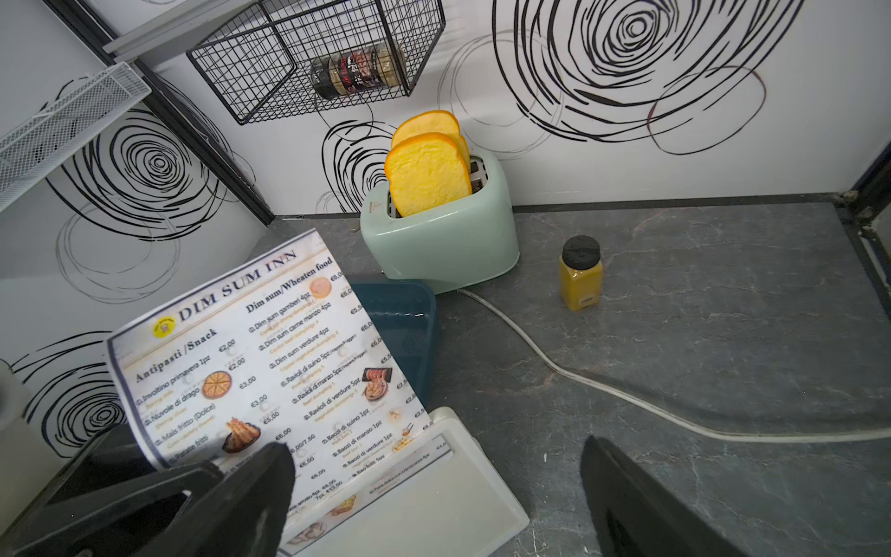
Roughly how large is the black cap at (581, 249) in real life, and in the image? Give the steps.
True span ~ 4.2 cm
Opposite edges: (581, 235), (581, 270)
Apparent span = 270 - 235 = 35 px
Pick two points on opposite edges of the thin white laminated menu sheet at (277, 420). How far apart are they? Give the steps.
True span ~ 16.5 cm
Opposite edges: (198, 287), (331, 509)
Apparent span = sqrt((331 - 198)**2 + (509 - 287)**2) = 259 px
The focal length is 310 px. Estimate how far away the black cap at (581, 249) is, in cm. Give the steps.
Depth = focal length * true span / apparent span = 310 * 4.2 / 35 = 37.2 cm
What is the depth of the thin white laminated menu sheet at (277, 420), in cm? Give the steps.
Depth = focal length * true span / apparent span = 310 * 16.5 / 259 = 19.7 cm
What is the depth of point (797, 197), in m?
0.447
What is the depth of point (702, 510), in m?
0.304
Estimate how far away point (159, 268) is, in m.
0.706
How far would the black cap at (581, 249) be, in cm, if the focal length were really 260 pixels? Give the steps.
Depth = focal length * true span / apparent span = 260 * 4.2 / 35 = 31.2 cm
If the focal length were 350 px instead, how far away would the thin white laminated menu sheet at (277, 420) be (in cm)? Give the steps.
Depth = focal length * true span / apparent span = 350 * 16.5 / 259 = 22.3 cm
